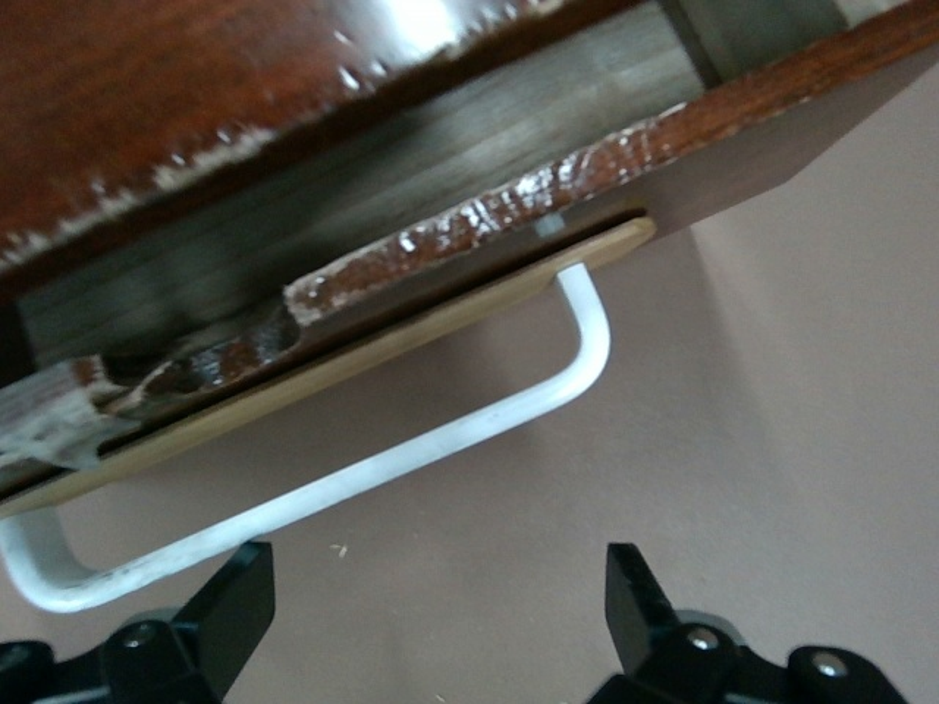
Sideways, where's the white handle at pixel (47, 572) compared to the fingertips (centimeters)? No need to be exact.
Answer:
Left by 10 centimeters
